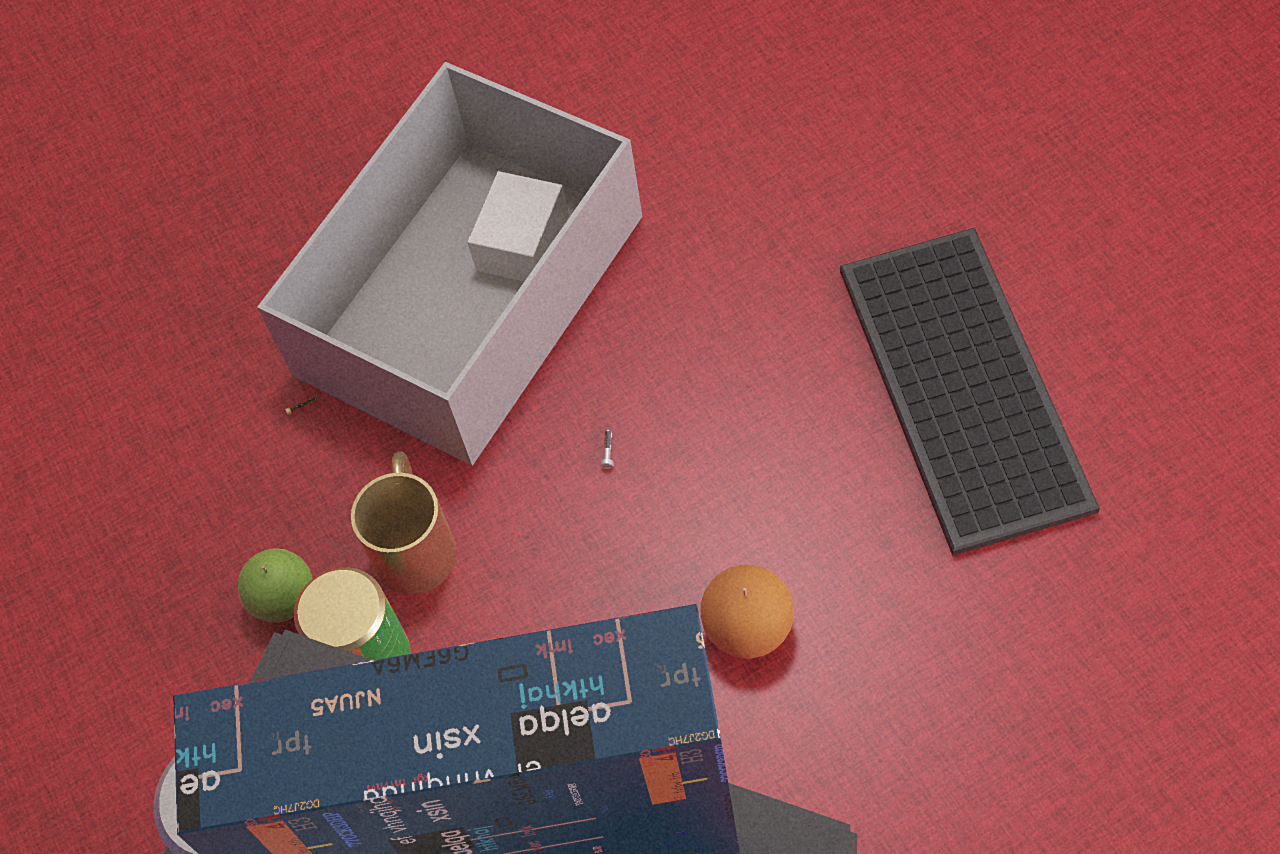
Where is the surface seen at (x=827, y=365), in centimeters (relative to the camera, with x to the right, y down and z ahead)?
(16.8, -5.5, 168.0)

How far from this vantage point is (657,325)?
67.56 inches

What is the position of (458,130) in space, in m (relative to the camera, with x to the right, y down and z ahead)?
(-0.175, -0.285, 1.801)

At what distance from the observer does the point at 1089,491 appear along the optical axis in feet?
5.191

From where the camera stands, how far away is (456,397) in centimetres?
157.2

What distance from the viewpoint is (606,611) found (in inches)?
62.45

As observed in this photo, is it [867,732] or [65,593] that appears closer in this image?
[867,732]

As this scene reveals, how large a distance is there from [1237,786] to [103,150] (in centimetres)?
122.0

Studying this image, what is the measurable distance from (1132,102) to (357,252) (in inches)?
29.45

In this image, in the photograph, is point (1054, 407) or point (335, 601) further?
point (1054, 407)

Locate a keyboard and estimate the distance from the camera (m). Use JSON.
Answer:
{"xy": [967, 392], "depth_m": 1.634}

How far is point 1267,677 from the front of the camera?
1506 millimetres

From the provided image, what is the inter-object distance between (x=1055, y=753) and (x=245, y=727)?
95.1cm

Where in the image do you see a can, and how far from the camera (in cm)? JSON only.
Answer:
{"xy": [350, 615], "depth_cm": 148.5}

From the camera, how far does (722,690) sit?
154.3 cm

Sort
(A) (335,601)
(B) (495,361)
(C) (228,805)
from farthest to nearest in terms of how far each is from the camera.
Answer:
(B) (495,361)
(A) (335,601)
(C) (228,805)

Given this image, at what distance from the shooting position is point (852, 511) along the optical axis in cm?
160.9

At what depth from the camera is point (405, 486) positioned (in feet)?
5.197

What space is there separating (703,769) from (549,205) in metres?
1.093
